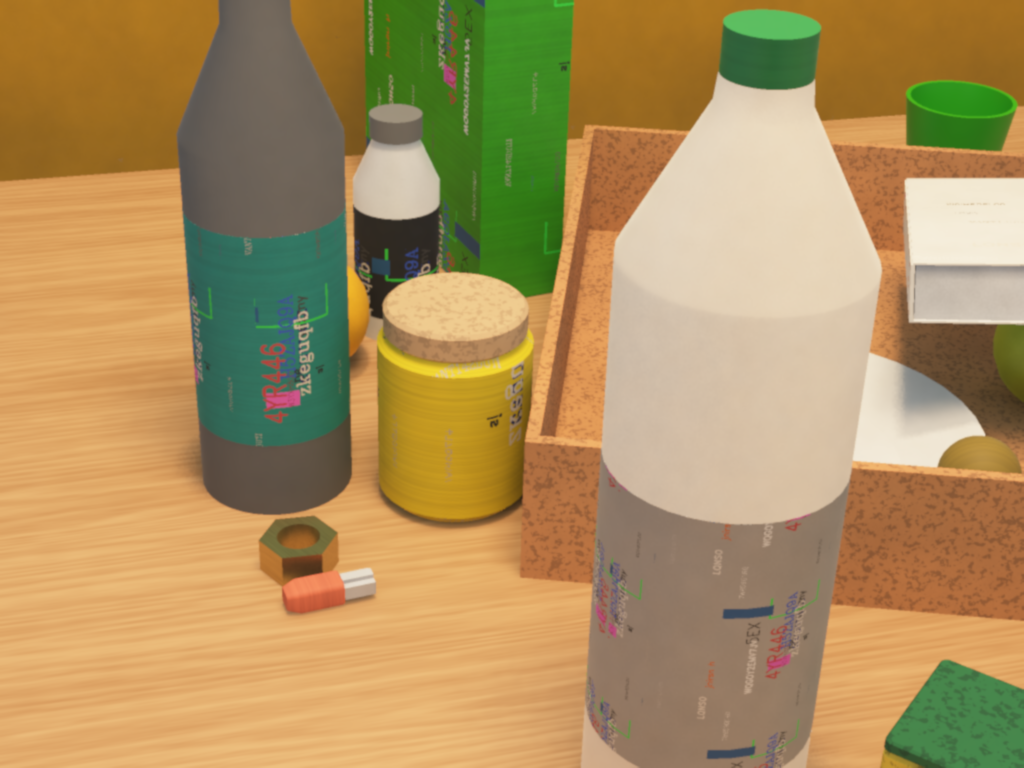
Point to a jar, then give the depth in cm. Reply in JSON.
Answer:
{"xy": [453, 395], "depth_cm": 77.7}

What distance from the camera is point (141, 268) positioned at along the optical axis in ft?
3.467

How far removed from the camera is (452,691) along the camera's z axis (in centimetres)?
71.0

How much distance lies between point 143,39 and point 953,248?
0.650 meters

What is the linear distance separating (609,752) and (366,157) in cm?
43.1

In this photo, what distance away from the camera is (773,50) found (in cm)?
50.1

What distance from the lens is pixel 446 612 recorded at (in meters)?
0.757

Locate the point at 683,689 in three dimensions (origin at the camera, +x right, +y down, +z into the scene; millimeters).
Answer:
(61, 108, 588)

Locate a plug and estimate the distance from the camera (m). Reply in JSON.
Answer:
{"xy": [327, 590], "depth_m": 0.751}

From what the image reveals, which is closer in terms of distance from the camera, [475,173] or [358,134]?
[475,173]

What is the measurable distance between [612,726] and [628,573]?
0.071m

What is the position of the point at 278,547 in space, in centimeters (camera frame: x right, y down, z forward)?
(-10.8, 7.6, 76.8)

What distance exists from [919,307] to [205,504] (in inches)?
14.66

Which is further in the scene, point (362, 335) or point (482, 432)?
point (362, 335)

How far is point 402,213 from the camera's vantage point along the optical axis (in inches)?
36.98

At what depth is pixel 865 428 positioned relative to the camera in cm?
89.6

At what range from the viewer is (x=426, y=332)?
2.523 ft

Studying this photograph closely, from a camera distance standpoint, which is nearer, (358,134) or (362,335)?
(362,335)

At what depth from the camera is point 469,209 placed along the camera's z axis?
1007 millimetres
